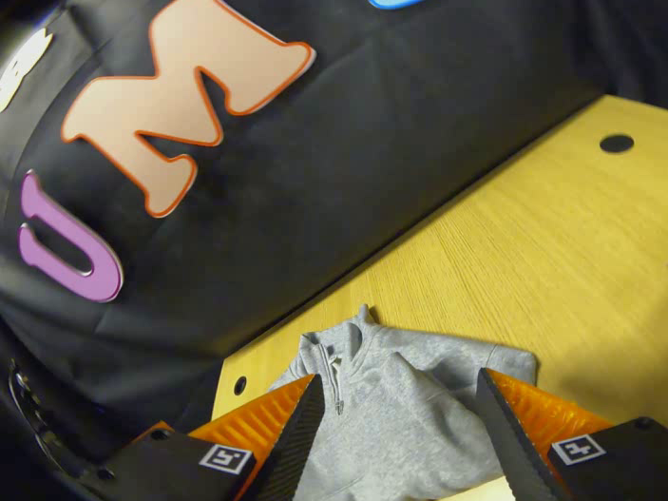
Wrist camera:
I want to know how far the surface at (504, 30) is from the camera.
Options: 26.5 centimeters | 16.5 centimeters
26.5 centimeters
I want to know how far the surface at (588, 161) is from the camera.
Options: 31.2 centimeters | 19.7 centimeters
31.2 centimeters
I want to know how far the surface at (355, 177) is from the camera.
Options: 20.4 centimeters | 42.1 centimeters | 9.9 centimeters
42.1 centimeters
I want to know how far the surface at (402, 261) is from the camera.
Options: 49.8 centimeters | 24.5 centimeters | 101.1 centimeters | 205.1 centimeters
49.8 centimeters
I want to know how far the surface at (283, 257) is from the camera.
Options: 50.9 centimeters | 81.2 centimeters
50.9 centimeters
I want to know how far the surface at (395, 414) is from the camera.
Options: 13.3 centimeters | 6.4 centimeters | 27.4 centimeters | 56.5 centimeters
27.4 centimeters
